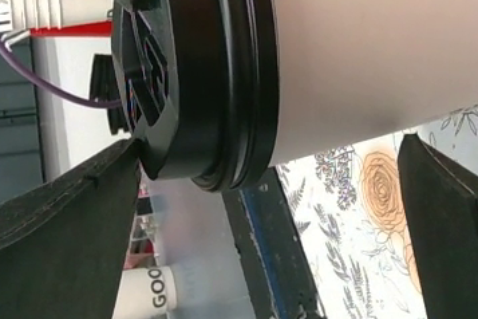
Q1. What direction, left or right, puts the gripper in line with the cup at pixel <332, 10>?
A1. From what I can see, right.

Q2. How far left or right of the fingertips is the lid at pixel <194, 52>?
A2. Around 1.4 cm left.

